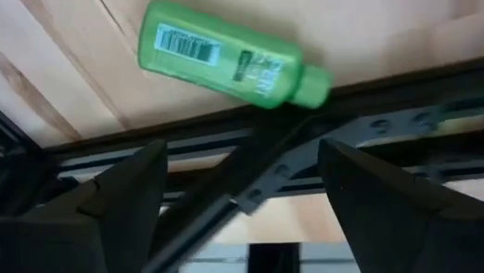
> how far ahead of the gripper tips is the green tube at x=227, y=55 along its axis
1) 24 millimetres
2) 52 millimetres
2
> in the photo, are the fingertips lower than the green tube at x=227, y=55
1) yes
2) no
1
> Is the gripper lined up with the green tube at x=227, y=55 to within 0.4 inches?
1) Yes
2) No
2
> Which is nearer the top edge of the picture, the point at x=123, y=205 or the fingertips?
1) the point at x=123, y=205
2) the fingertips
2
